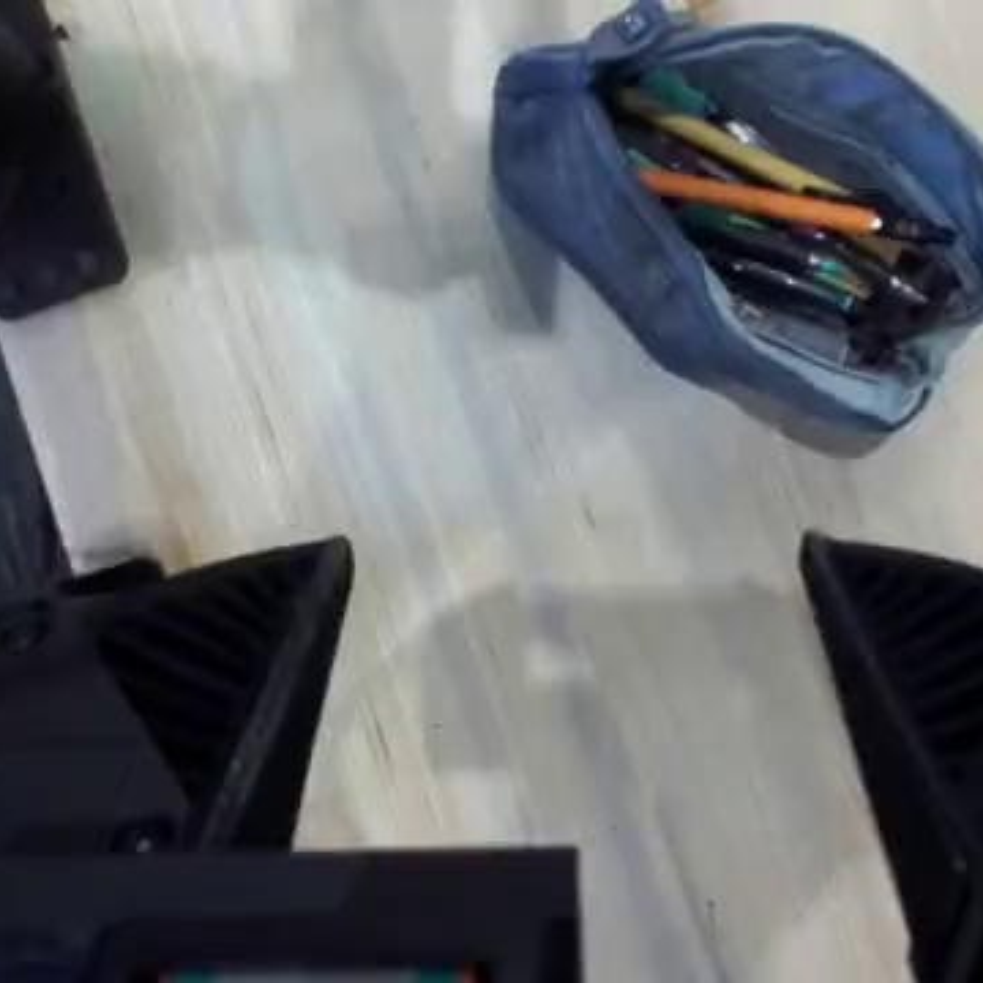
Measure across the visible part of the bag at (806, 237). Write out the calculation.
Physical size ≈ 20.6 cm
Edges: (557, 46), (951, 349)
Apparent size = sqrt((951 - 557)^2 + (349 - 46)^2) = 497 px
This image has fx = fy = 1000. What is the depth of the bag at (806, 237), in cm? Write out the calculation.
Depth = focal length * physical size / apparent size = 1000 * 20.6 / 497 = 41.4 cm
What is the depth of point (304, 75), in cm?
47.4
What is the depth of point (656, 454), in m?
0.461
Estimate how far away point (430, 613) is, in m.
0.463
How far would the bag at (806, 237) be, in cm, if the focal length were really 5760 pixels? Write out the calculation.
Depth = focal length * physical size / apparent size = 5760 * 20.6 / 497 = 238.7 cm
